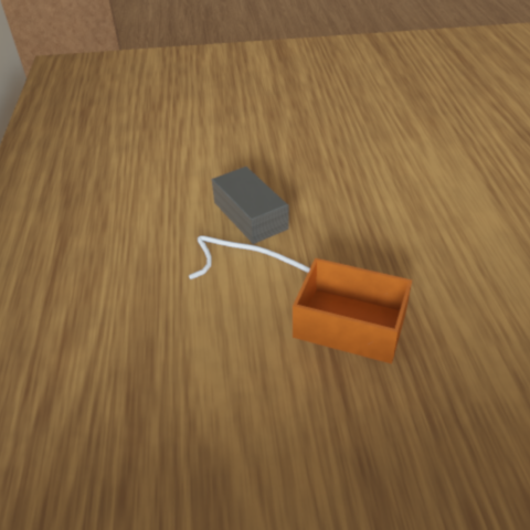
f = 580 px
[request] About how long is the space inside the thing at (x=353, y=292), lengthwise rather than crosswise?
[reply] 10.4 centimeters.
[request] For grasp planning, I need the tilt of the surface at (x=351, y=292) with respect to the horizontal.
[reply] 89 degrees.
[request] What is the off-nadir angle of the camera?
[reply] 47 degrees.
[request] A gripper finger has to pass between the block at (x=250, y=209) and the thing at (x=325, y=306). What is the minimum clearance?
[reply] 11.0 centimeters.
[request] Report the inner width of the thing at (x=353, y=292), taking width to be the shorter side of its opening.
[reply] 7.1 centimeters.
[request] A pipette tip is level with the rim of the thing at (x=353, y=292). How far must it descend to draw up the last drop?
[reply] 4.8 centimeters.
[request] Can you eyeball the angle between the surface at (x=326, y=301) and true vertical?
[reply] 90 degrees.
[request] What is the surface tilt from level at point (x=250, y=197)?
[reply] 0 degrees.
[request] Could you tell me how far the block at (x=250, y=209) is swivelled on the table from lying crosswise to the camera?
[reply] 58 degrees.
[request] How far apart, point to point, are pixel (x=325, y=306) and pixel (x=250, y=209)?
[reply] 16.6 centimeters.
